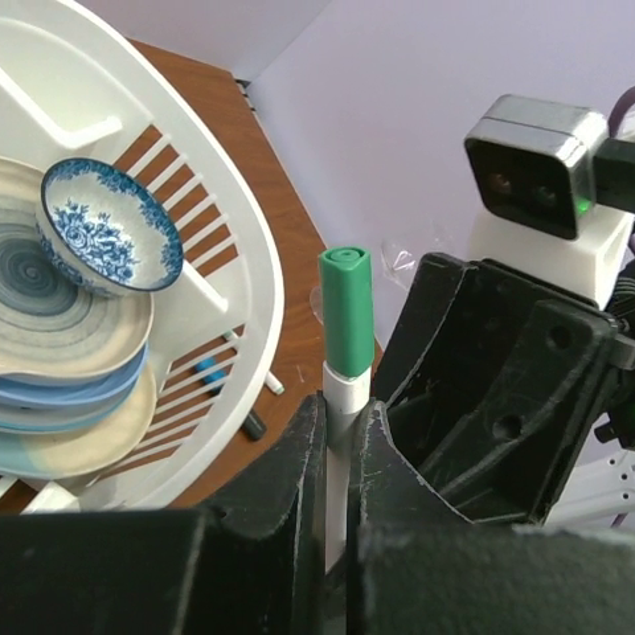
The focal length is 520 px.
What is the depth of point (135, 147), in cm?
49.0
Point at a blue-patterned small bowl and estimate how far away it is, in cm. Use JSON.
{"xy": [109, 237], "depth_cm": 44.2}
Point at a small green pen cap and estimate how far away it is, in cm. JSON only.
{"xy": [344, 265], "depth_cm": 11.8}
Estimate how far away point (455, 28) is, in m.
0.787
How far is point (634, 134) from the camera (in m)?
0.165
